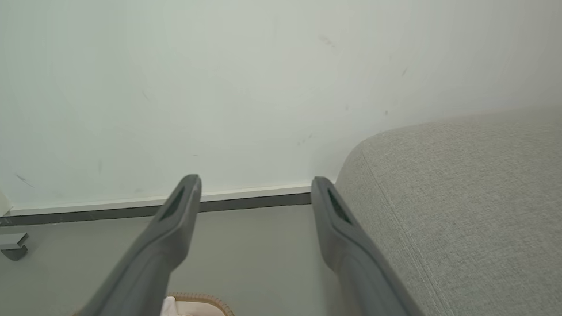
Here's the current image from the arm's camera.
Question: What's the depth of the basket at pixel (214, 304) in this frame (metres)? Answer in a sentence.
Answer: The distance from the camera to the basket at pixel (214, 304) is 0.426 m.

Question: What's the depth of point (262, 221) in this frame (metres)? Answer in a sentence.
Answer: The distance from the camera to point (262, 221) is 0.780 m.

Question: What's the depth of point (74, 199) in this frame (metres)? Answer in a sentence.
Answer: The distance from the camera to point (74, 199) is 0.804 m.

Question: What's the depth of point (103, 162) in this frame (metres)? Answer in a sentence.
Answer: The distance from the camera to point (103, 162) is 0.739 m.

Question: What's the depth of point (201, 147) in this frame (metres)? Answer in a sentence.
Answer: The distance from the camera to point (201, 147) is 0.721 m.

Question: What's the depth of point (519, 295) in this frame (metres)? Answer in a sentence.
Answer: The distance from the camera to point (519, 295) is 0.202 m.

